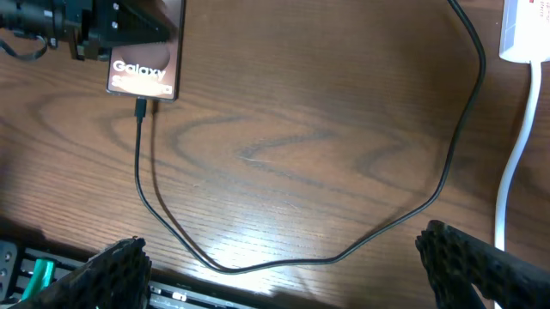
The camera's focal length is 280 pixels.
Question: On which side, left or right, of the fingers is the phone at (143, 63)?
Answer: Left

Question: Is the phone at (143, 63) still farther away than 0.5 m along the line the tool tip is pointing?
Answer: Nope

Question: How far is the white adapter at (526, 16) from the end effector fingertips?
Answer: 0.389 m

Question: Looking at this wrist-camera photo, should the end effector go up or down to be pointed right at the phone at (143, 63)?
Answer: Up

